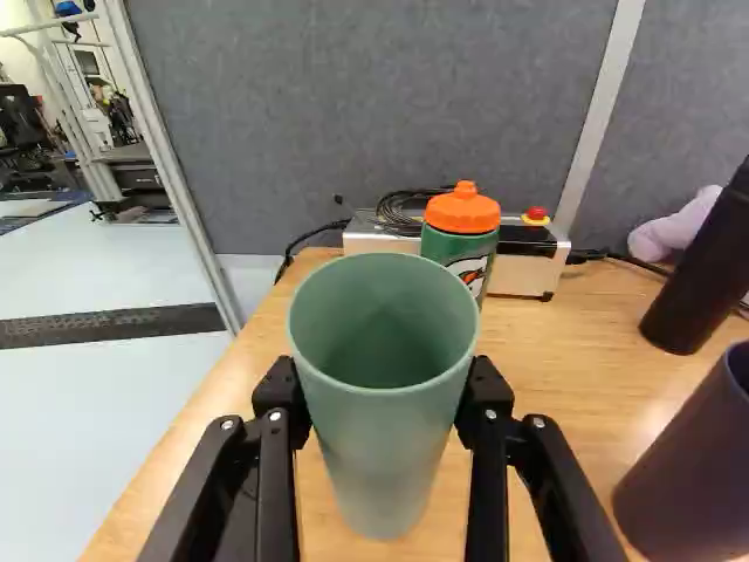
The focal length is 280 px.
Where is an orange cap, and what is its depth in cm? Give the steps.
Position in the image: (464, 211)
Edge pixels: (427, 204), (499, 208)
Apparent span = √((499 - 427)² + (208 - 204)²) = 72 px
Actual span ≈ 6.4 cm
Distance from the camera = focal length × actual span / apparent span = 280 × 6.4 / 72 = 24.9 cm
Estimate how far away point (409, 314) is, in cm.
15.6
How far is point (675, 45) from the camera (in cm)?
41.1
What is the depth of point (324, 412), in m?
0.10
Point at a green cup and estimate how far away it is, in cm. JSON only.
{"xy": [383, 324], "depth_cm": 16.4}
